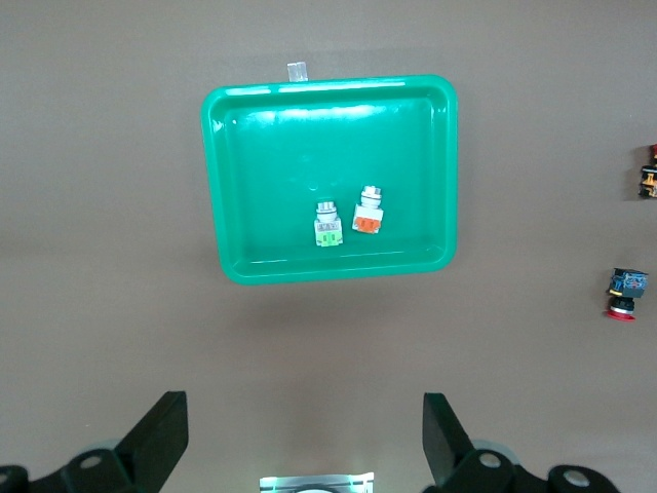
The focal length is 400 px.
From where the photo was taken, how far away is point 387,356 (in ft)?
2.070

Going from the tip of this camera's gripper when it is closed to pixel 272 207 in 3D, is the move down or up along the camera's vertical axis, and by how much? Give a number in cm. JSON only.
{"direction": "up", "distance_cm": 12.3}

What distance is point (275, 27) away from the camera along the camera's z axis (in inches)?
20.09

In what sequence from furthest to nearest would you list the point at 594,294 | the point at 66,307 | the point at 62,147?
the point at 594,294 > the point at 66,307 > the point at 62,147

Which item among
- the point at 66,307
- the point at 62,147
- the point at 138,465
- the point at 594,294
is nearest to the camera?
the point at 138,465

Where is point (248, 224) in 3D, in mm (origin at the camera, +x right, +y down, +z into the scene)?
(-118, -38, 569)

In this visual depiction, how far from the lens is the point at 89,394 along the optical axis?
62.1 cm

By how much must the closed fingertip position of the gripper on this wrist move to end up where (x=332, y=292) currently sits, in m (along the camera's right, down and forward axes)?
(0.011, 0.000, 0.437)

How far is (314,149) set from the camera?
21.62 inches

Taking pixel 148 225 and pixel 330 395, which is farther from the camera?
pixel 330 395

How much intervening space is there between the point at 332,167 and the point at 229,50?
0.201 meters

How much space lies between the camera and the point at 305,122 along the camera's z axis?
1.771 feet

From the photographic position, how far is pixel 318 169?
0.557 m

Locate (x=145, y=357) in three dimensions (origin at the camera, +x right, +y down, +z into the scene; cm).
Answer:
(-28.8, 16.5, 61.1)

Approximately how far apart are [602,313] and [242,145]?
24.19 inches

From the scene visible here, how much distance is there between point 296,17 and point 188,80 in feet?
0.532

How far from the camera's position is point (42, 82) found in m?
0.512

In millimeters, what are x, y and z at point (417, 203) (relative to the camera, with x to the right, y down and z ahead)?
(124, -68, 576)

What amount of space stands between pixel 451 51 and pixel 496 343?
441mm

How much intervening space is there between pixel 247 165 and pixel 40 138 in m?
0.277

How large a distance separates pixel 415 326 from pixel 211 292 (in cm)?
31.5

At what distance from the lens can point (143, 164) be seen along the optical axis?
1.781 ft

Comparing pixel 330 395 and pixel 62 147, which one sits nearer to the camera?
pixel 62 147

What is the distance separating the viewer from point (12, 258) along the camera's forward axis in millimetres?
564

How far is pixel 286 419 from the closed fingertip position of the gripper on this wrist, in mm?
534

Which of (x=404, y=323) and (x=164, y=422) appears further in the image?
(x=404, y=323)

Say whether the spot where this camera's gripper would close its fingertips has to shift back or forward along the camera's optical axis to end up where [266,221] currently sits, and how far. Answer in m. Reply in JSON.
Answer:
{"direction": "forward", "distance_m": 0.406}
